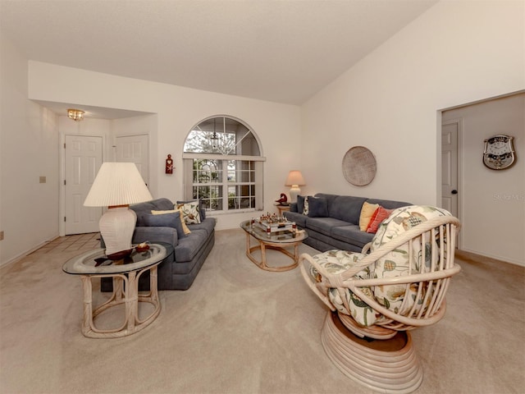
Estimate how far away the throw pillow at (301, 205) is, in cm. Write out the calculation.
Edge pixels: (300, 195), (300, 213)
Real size ≈ 36.9 cm
Size in pixels = 213 − 195 = 18 px
Focal length ≈ 210 px
Depth = focal length × real size / size in pixels = 210 × 36.9 / 18 = 430.5 cm
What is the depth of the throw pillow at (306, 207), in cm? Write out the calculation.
Edge pixels: (307, 195), (306, 215)
Real size ≈ 38.2 cm
Size in pixels = √((307 − 306)² + (215 − 195)²) = 20 px
Depth = focal length × real size / size in pixels = 210 × 38.2 / 20 = 401.1 cm
